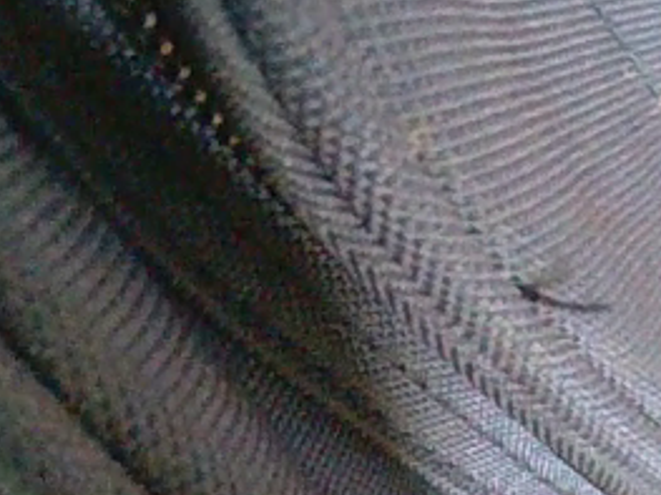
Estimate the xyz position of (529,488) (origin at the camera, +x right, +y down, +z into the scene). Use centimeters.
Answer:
(1.7, 2.1, 8.5)

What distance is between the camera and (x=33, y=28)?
54 mm

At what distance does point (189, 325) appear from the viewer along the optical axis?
0.206 ft

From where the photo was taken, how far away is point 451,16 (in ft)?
0.222

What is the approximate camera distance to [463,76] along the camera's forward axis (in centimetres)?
6.9

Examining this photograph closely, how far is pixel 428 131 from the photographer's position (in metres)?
0.066

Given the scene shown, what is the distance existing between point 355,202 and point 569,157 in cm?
2.6

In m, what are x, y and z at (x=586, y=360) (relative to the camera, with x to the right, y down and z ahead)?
(0.021, 0.009, 0.081)

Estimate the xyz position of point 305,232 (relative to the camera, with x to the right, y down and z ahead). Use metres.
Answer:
(-0.002, -0.001, 0.062)

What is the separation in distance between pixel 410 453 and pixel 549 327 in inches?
0.58

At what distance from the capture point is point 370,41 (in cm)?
6.1

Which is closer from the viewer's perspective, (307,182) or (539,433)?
(307,182)

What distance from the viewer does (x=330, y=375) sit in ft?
0.232

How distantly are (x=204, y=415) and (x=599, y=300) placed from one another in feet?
0.126

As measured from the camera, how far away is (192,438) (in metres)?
0.060

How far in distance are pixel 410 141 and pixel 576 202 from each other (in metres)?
0.023

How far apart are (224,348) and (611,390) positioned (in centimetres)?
3.7

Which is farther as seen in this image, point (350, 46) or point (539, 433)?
point (539, 433)

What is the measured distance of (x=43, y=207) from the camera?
0.056 m

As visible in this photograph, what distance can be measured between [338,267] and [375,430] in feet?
0.056

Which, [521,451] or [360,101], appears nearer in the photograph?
[360,101]
